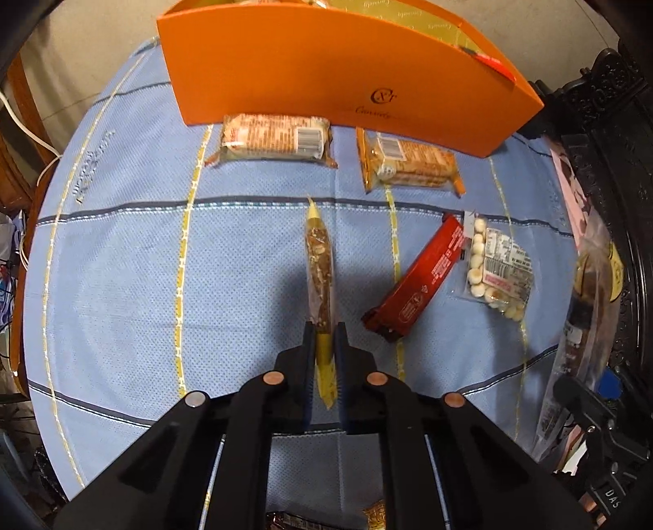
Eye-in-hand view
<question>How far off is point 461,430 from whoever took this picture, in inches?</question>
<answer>Its depth is about 2.0 in.</answer>
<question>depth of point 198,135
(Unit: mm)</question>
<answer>That's 174 mm.</answer>
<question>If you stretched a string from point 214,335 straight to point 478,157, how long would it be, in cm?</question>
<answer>Looks like 32.2 cm.</answer>
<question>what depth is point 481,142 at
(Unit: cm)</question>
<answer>Around 20.8 cm.</answer>
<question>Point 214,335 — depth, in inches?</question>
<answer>It's about 5.8 in away.</answer>
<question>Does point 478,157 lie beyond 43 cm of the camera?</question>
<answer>No.</answer>
